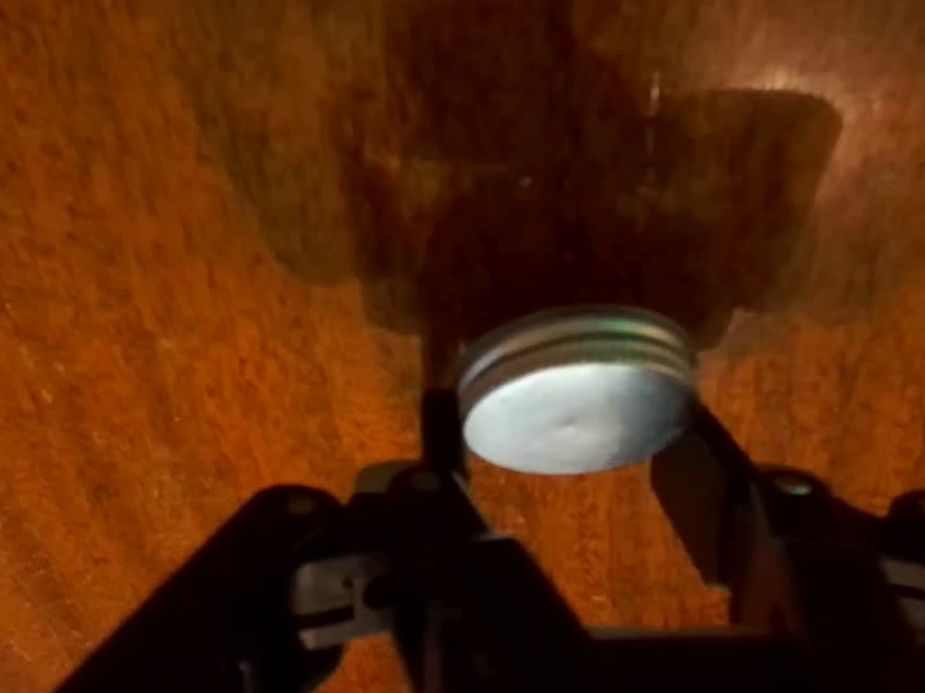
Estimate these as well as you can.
| the cap at (x=579, y=414) width | 4.0 centimetres. |
| the glossy wooden table at (x=17, y=285) z-depth | 16.7 centimetres. |
